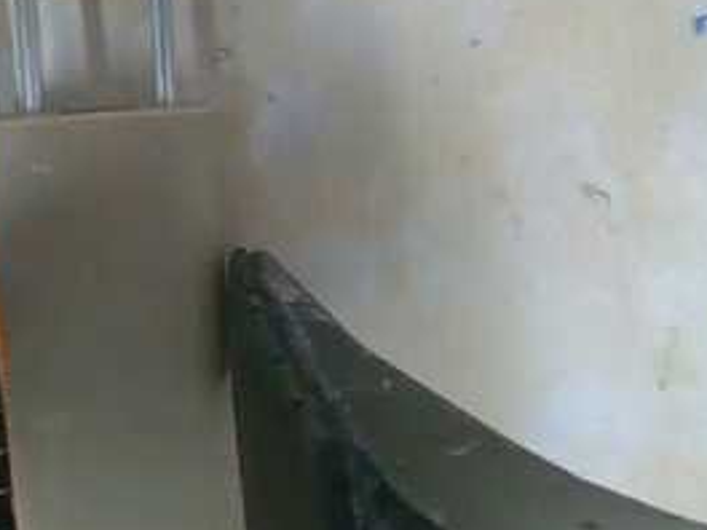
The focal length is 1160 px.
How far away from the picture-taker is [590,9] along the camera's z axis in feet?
0.471

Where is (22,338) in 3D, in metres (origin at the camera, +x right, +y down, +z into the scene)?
(-0.041, 0.009, 0.140)

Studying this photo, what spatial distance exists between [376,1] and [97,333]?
0.054 meters

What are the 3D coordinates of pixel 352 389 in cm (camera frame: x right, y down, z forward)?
(-0.1, 1.0, 10.2)

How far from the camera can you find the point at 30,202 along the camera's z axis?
0.137 m

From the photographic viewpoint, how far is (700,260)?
150mm

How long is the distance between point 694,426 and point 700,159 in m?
0.033

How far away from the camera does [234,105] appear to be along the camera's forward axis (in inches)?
5.86

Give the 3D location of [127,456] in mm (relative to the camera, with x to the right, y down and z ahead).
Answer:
(-28, 24, 145)

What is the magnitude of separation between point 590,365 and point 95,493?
0.208 ft

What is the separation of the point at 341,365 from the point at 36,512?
5.8cm

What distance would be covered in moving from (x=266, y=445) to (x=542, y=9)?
6.5 centimetres

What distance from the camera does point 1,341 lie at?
14.2 centimetres

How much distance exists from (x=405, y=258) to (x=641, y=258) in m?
0.028

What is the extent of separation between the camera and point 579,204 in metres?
0.149

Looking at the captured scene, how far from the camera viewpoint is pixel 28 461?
144 mm

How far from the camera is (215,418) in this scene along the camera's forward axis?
145mm

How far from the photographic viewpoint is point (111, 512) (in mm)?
146
